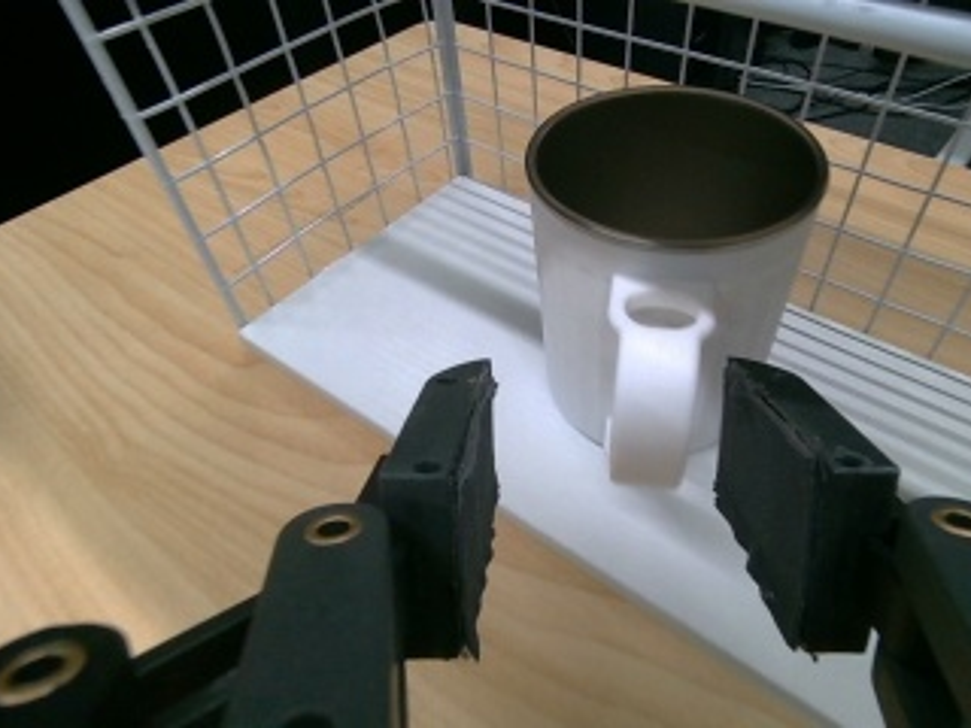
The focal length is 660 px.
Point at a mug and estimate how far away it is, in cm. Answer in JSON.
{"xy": [678, 174], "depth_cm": 24.2}
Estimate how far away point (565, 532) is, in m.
0.23
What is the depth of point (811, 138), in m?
0.20
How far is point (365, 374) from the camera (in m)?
0.28
